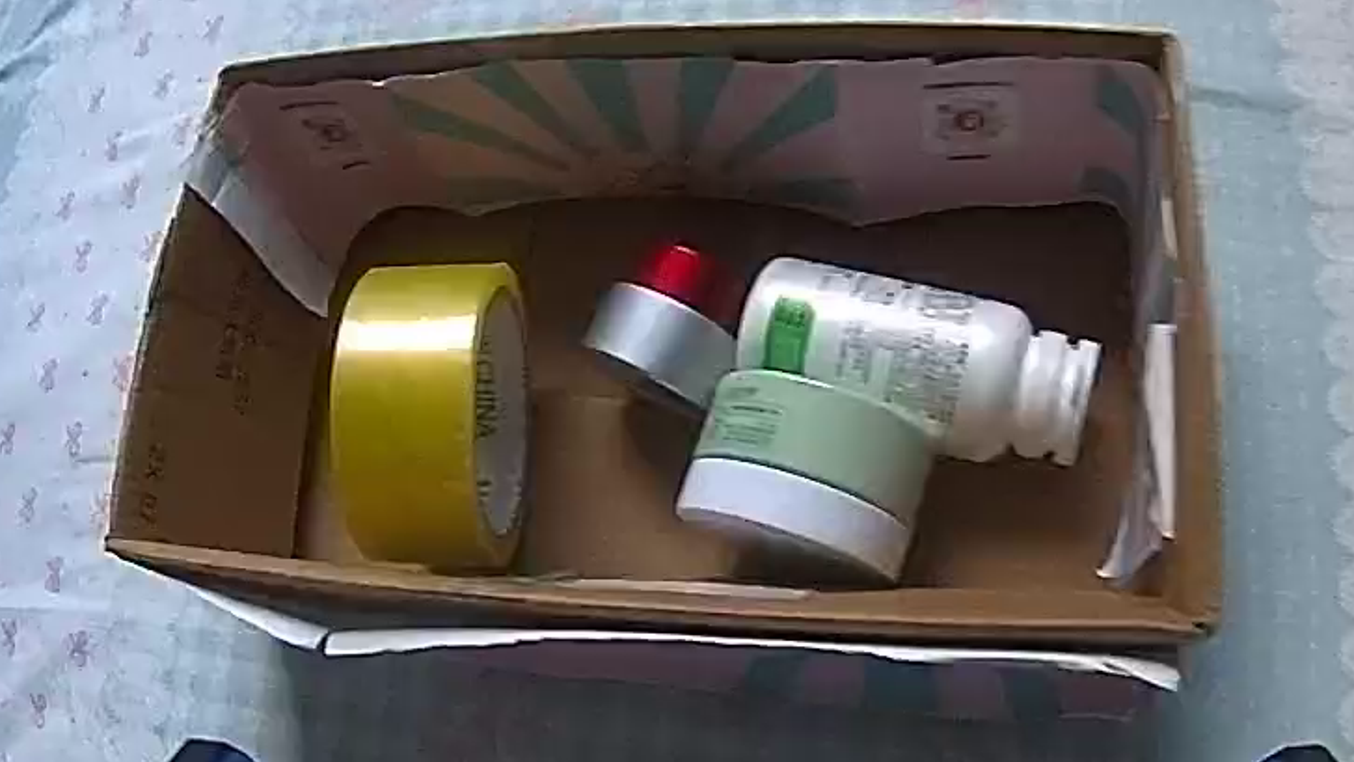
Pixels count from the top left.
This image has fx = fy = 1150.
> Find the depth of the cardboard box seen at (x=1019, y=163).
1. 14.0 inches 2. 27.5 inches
1
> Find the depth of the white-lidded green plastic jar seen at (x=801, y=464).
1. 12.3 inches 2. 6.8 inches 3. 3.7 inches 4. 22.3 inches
1
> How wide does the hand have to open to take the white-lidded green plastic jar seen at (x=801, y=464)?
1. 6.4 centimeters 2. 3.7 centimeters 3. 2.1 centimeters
1
